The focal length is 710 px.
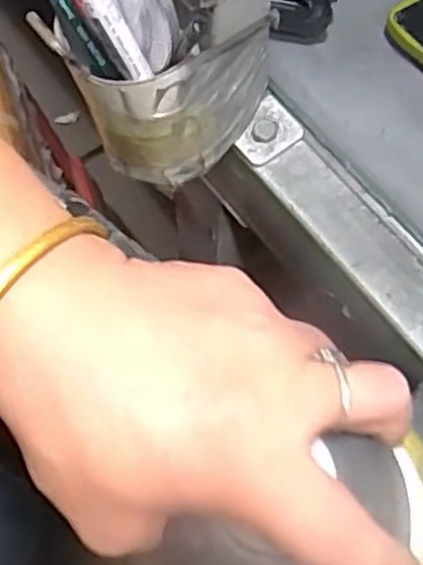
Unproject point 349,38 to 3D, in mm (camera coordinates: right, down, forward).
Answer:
(96, -170, 470)

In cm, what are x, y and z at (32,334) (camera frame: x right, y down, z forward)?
(-4.9, 1.3, 20.1)

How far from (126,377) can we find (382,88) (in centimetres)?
32.3

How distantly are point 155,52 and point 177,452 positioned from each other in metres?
0.23

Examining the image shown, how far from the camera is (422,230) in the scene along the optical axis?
412 millimetres

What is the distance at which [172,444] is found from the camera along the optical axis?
0.656 feet

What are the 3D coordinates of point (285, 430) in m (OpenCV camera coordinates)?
(0.021, 0.040, 0.204)

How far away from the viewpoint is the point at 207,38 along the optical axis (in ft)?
1.17

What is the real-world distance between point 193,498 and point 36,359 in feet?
0.18

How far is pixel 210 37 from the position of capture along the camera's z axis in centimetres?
35.4

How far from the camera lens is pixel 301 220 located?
0.41m

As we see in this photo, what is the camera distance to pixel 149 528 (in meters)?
0.22

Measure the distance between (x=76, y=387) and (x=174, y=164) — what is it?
236 millimetres

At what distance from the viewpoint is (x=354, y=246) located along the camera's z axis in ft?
1.31

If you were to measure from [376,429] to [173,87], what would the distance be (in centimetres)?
21.6

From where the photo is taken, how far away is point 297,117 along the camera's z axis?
433 millimetres

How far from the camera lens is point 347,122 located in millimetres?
437
